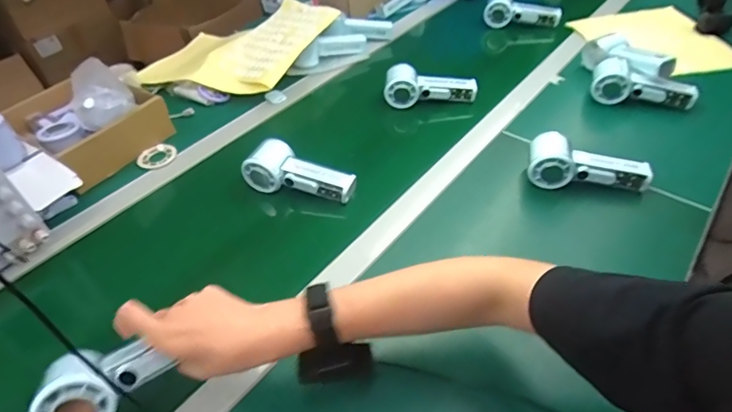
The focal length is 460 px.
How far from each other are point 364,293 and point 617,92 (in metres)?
0.617

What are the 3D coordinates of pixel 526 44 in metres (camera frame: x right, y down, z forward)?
(0.382, -0.383, 1.087)

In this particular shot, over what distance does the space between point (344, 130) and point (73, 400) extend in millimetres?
741

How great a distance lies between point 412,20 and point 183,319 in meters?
1.041

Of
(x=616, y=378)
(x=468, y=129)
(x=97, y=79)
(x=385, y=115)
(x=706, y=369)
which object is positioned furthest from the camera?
(x=385, y=115)

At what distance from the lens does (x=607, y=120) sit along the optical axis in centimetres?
87.8

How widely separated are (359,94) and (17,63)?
2152 mm

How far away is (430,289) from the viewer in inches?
15.73

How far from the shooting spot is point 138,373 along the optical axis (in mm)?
396

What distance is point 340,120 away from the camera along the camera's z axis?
3.273 feet

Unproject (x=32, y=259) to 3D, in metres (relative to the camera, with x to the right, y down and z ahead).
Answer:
(-0.428, 0.069, 0.591)

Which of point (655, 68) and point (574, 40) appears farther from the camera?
point (574, 40)

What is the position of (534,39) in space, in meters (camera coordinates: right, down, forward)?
(0.392, -0.388, 1.063)

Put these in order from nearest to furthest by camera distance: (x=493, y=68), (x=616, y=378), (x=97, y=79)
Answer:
(x=616, y=378) → (x=97, y=79) → (x=493, y=68)

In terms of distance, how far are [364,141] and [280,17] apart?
0.312m

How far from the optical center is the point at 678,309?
26.9cm

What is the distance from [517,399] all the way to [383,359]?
12.6 cm

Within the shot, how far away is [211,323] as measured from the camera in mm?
392

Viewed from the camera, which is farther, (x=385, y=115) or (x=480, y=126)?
(x=385, y=115)

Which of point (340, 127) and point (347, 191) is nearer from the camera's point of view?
point (347, 191)

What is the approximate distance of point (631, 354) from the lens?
11.58 inches

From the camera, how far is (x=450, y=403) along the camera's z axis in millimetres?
425

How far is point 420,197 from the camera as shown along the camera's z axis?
816 mm
